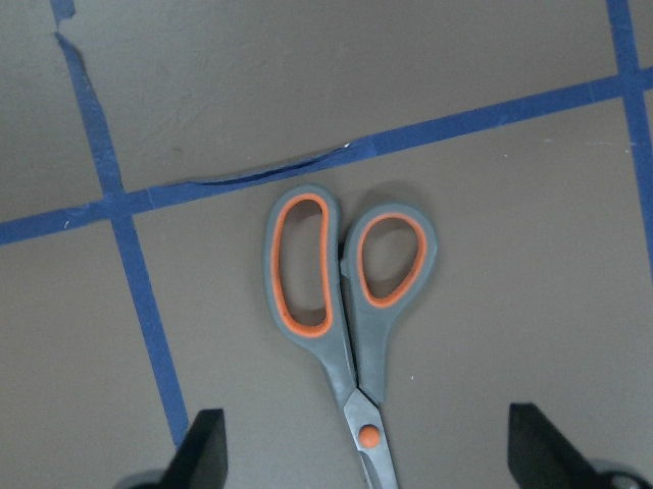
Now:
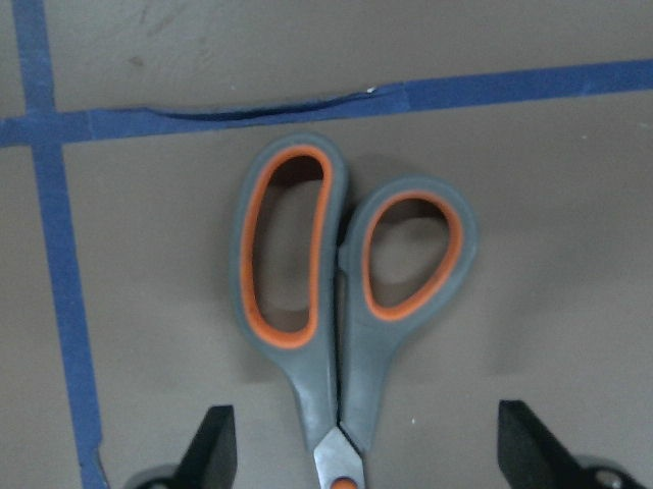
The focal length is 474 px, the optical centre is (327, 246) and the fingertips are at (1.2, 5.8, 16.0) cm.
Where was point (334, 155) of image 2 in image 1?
[327, 197]
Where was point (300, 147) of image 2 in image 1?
[303, 195]
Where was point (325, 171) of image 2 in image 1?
[323, 208]
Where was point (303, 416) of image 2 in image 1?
[331, 384]
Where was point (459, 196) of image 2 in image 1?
[419, 213]
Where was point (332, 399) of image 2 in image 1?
[351, 369]
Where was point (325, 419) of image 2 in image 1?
[348, 384]
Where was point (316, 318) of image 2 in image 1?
[331, 313]
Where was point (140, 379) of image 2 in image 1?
[210, 375]
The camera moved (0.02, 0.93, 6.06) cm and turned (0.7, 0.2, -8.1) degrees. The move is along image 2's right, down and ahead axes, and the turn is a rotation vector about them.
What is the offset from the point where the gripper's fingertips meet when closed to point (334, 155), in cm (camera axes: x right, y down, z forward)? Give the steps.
In image 1: (327, 197)
Lens distortion: small
Corrected for the turn = (327, 197) rotated by (-0.7, -0.2, 8.1) degrees = (332, 203)
Shift in y = 203 − 155 = 48 px
Pixels from centre = 203 − 246 = -43 px
Depth = (focal length × move down − pixels from centre × move ahead) / shift = (474 × 0.93 − (-43) × 6.06) / 48 = (440.82 − (-260.58)) / 48 = 701.4 / 48 = 14.6 cm
Right of the camera = (x − centre x) × depth / focal length = (334 − 327) × 14.6 / 474 = 0.2 cm
Down from the camera = (y − centre y) × depth / focal length = (155 − 246) × 14.6 / 474 = -2.8 cm
From the fingertips = (right, down, depth) − fingertips = (0.2, -2.8, 14.6) − (1.2, 5.8, 16.0) = (-1.0, -8.6, -1.4) cm
Is that point where the fingertips would close? no
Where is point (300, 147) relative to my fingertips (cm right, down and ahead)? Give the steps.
In image 1: (303, 195)
Lens distortion: small
Corrected for the turn = (303, 195) rotated by (-0.7, -0.2, 8.1) degrees = (308, 198)
Shift in y = 198 − 147 = 51 px
Pixels from centre = 198 − 246 = -48 px
Depth = (focal length × move down − pixels from centre × move ahead) / shift = (474 × 0.93 − (-48) × 6.06) / 51 = (440.82 − (-290.88)) / 51 = 731.7 / 51 = 14.3 cm
Right of the camera = (x − centre x) × depth / focal length = (300 − 327) × 14.3 / 474 = -0.8 cm
Down from the camera = (y − centre y) × depth / focal length = (147 − 246) × 14.3 / 474 = -3.0 cm
From the fingertips = (right, down, depth) − fingertips = (-0.8, -3.0, 14.3) − (1.2, 5.8, 16.0) = (-2.0, -8.8, -1.7) cm
Is that point where the fingertips would close? no
